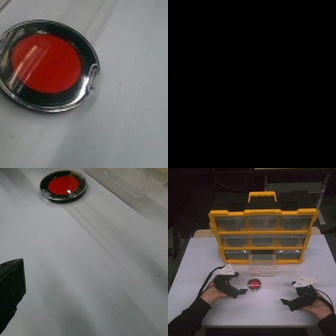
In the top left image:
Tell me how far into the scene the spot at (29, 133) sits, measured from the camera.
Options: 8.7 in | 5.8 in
5.8 in

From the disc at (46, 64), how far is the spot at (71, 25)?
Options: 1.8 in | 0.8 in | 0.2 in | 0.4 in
1.8 in

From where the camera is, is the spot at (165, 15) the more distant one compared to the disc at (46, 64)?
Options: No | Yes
Yes

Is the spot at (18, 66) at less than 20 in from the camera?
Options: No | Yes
Yes

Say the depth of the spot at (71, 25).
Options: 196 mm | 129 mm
196 mm

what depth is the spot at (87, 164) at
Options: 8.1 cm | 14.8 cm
14.8 cm

